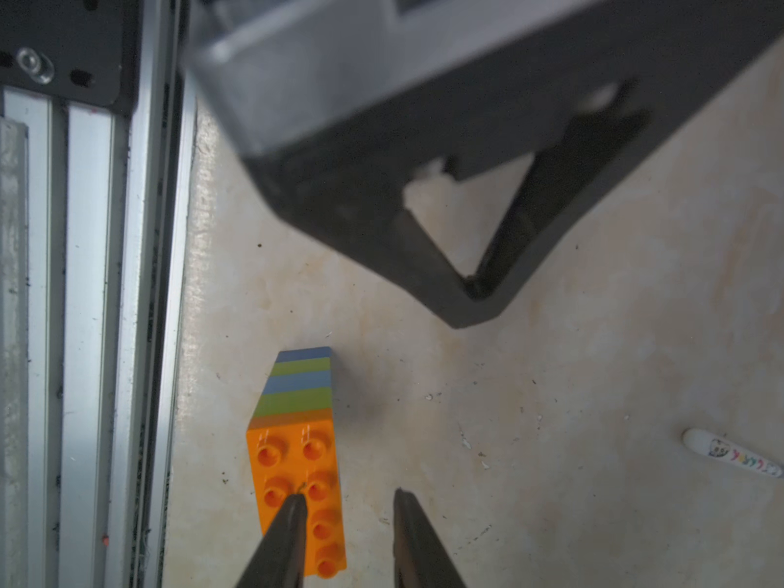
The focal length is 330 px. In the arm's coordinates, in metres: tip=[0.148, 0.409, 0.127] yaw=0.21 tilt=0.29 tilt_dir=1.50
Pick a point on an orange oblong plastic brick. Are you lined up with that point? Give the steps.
Orange oblong plastic brick: pixel (291, 433)
Where the gripper would land: (338, 363)
Gap right in the image ~ -0.019 m
Gap up in the image ~ 0.009 m (measured in the arm's xy plane; from this camera angle, the point appears below the landing spot)
Image right, in the arm's axes = (cos(yaw), sin(yaw)) = (cos(0.21), sin(0.21)) = (0.978, 0.208)
Image up, in the arm's axes = (-sin(yaw), cos(yaw)) = (-0.208, 0.978)
Move = gap right * image right + gap up * image up = -0.019 * (0.978, 0.208) + 0.009 * (-0.208, 0.978) = (-0.020, 0.005) m
New position = tip + move = (0.148, 0.409) + (-0.020, 0.005) = (0.128, 0.414) m
Distance to move = sqrt((-0.020)**2 + 0.005**2) = 0.021 m
Lined up (within 0.02 m)? 0.021 >= 0.02, so no
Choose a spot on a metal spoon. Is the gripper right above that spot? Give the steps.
Metal spoon: pixel (702, 442)
Where the gripper would land: (338, 363)
Gap right in the image ~ 0.252 m
Gap up in the image ~ -0.055 m
Image right, in the arm's axes = (cos(yaw), sin(yaw)) = (cos(0.21), sin(0.21)) = (0.978, 0.208)
Image up, in the arm's axes = (-sin(yaw), cos(yaw)) = (-0.208, 0.978)
Move = gap right * image right + gap up * image up = 0.252 * (0.978, 0.208) + (-0.055) * (-0.208, 0.978) = (0.258, -0.001) m
New position = tip + move = (0.148, 0.409) + (0.258, -0.001) = (0.406, 0.408) m
Distance to move = sqrt(0.258**2 + (-0.001)**2) = 0.258 m
Lined up (within 0.02 m)? 0.258 >= 0.02, so no
